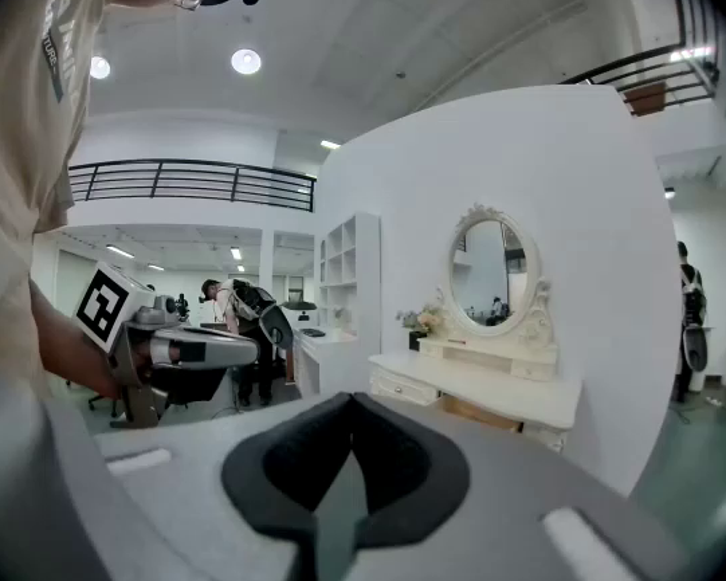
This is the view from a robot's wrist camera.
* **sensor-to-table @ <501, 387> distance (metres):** 0.68
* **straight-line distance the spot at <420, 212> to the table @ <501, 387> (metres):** 1.27
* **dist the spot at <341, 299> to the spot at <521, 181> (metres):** 1.88
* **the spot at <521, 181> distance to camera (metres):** 0.84
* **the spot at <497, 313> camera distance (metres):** 0.99
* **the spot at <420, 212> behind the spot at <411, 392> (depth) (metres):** 0.58
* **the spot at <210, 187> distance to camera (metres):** 2.94
